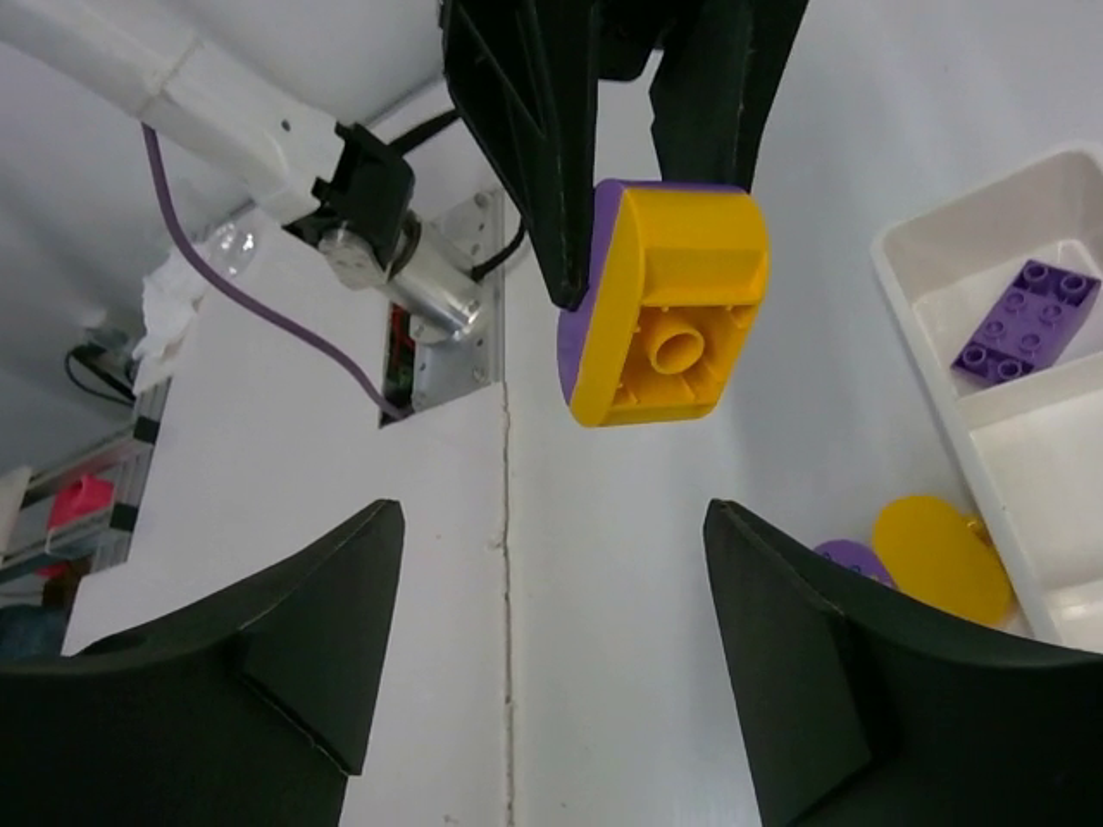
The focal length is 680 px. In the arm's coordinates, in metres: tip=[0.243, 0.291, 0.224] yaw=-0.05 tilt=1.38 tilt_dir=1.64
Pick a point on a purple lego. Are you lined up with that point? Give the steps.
Purple lego: pixel (1043, 309)
Where the gripper would land if lowered straight down: (813, 656)
Gap right in the picture ≈ 0.134 m
Gap up in the picture ≈ 0.133 m
Picture right, in the arm's axes = (cos(yaw), sin(yaw)) = (cos(-0.05), sin(-0.05)) = (0.999, -0.050)
Picture up, in the arm's axes = (-sin(yaw), cos(yaw)) = (0.050, 0.999)
Move = gap right × picture right + gap up × picture up = 0.134 × (0.999, -0.050) + 0.133 × (0.050, 0.999) = (0.141, 0.126) m
Goal = tip + move = (0.243, 0.291) + (0.141, 0.126) = (0.384, 0.417) m
Distance to move = √(0.141² + 0.126²) = 0.189 m
Lined up (within 0.02 m)? 0.189 ≥ 0.02, so no
